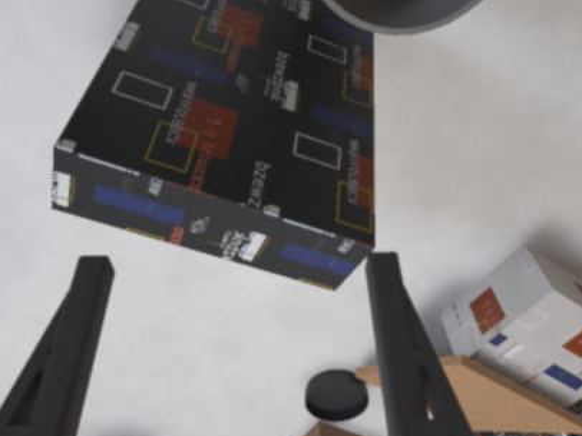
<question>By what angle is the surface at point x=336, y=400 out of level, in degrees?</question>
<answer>0</answer>
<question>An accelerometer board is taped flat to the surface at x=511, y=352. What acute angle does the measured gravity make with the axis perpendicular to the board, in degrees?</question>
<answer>0</answer>
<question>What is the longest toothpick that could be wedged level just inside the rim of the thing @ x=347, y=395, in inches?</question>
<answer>2.4</answer>
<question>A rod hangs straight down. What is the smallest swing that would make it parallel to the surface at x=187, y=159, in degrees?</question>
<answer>18</answer>
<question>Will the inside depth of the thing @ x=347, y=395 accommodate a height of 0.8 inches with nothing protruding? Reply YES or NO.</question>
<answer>NO</answer>
